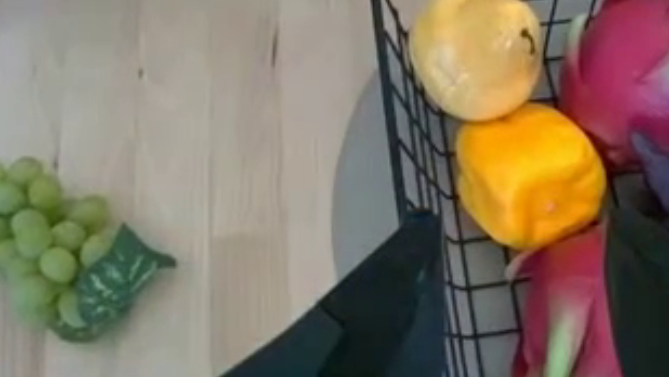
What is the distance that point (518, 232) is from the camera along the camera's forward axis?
373mm

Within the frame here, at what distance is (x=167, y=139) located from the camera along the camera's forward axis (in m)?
0.471

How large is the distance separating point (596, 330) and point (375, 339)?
283mm

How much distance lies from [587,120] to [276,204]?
19.8cm

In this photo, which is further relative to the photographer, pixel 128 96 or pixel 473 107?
pixel 128 96

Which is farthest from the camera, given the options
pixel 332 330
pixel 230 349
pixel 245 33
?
pixel 245 33

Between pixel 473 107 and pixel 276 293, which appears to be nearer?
pixel 473 107

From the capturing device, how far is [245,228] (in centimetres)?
45.0

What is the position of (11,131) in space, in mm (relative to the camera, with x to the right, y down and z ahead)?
(-204, -38, 485)

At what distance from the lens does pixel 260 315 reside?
434 millimetres

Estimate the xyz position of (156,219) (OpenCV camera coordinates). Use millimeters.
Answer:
(-107, 18, 457)

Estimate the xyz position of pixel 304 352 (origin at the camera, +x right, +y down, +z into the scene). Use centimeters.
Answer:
(-0.2, 1.5, 6.6)

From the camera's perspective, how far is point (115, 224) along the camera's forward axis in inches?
17.08

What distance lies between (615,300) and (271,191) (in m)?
0.368

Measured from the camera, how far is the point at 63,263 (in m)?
0.407

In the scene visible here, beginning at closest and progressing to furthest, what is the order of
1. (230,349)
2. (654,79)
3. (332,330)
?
(332,330) < (654,79) < (230,349)

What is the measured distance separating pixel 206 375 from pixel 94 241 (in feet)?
0.325

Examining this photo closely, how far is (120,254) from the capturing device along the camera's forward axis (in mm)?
413

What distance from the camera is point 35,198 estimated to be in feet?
1.402

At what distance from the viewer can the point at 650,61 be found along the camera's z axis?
0.346 meters

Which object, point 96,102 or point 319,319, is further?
point 96,102

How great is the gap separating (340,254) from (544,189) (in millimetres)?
136

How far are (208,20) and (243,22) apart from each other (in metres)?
0.024
